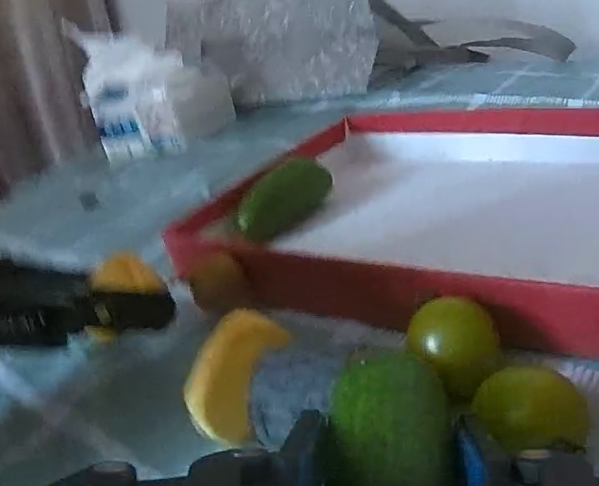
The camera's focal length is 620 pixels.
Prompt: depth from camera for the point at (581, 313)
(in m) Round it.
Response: 0.20 meters.

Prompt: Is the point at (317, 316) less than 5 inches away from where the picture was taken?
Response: No.

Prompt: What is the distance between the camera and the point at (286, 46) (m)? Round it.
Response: 0.66 meters.

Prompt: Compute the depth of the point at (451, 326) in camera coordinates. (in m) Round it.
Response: 0.20 meters.

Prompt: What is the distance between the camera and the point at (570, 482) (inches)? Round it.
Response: 3 inches.

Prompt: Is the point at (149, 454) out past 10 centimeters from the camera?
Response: Yes.

